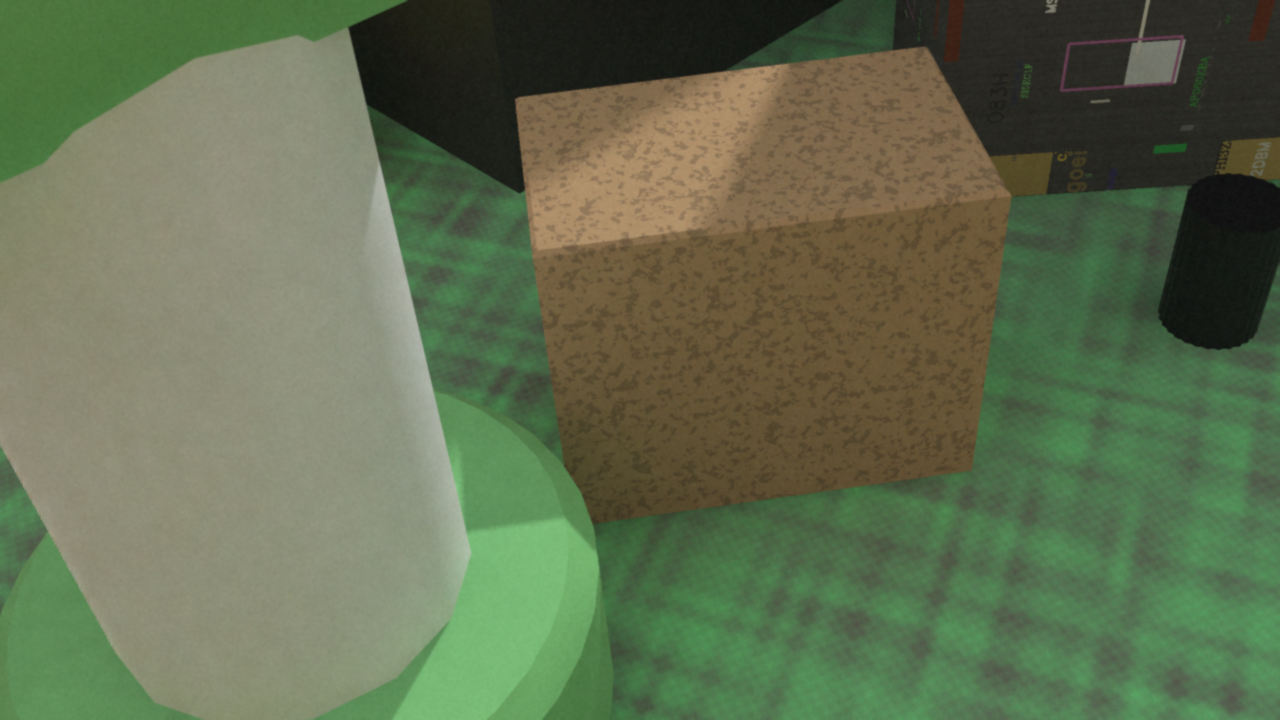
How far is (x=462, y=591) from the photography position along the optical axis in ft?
0.62

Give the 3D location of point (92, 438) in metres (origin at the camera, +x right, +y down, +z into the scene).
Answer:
(-0.056, 0.008, 0.140)

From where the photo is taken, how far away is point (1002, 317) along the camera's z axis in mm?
276

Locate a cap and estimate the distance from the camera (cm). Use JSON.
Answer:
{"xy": [1222, 261], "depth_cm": 25.2}

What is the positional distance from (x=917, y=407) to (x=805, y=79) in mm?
59

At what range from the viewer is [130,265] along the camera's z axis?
12.6 centimetres

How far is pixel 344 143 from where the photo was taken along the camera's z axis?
0.14 m

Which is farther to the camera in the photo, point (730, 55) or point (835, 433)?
point (730, 55)

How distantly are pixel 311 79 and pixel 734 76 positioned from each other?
0.380 feet

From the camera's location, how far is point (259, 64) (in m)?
0.12

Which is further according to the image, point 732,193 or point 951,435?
point 951,435

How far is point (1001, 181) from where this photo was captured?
0.677 ft

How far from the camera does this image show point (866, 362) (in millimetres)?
224

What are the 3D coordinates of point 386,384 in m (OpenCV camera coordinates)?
(-0.029, 0.003, 0.156)

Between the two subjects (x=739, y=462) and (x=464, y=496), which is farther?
(x=739, y=462)

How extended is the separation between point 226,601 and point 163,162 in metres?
0.06

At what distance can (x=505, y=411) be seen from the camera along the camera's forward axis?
26.6 cm
